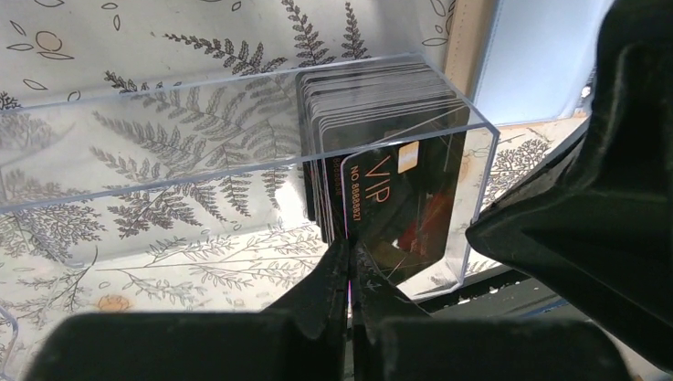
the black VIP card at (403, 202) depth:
146 millimetres
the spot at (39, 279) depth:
216 millimetres
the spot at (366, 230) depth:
148 millimetres
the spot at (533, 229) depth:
120 millimetres
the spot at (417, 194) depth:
146 millimetres
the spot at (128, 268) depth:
222 millimetres
